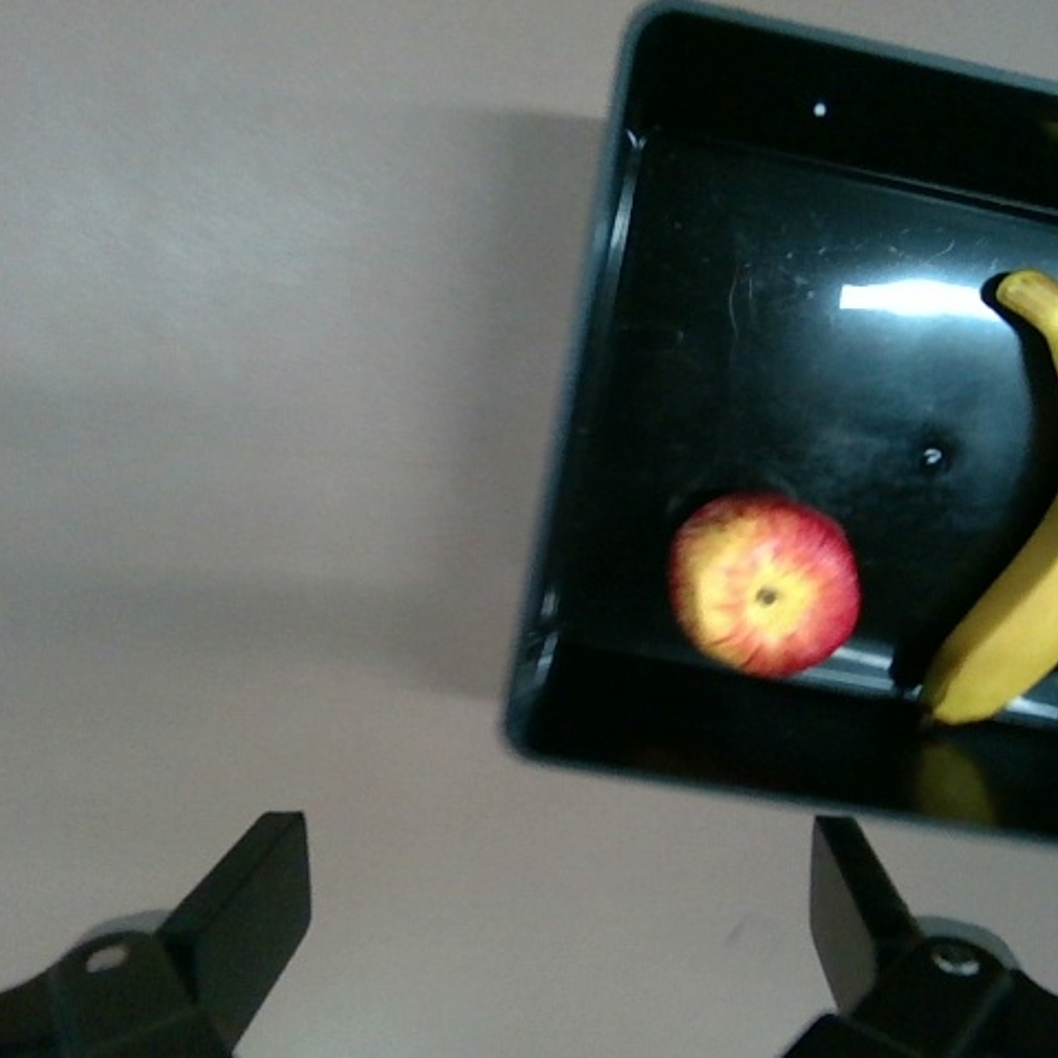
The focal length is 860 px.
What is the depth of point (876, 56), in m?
0.25
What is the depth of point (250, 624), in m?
0.39
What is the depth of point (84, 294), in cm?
35.3
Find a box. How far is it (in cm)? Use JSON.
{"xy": [587, 441], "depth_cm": 36.9}
